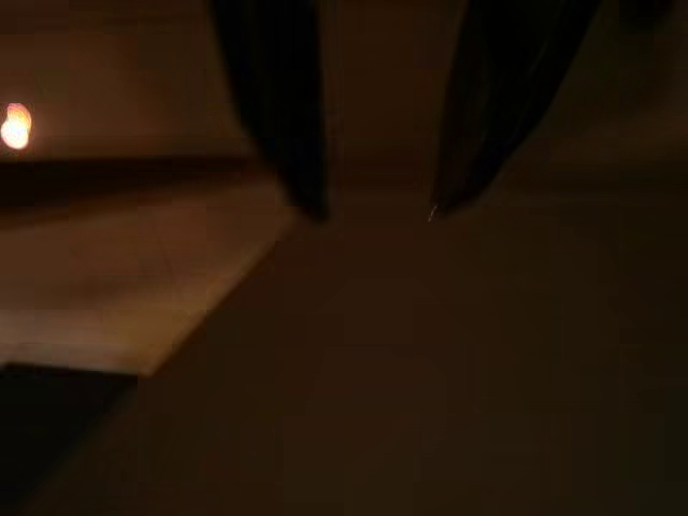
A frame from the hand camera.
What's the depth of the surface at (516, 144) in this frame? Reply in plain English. I'd say 76 millimetres.
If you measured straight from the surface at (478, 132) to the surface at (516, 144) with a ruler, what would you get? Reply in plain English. That's roughly 8 millimetres.
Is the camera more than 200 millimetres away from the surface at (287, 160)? no
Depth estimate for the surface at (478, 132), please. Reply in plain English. The surface at (478, 132) sits about 80 millimetres away.
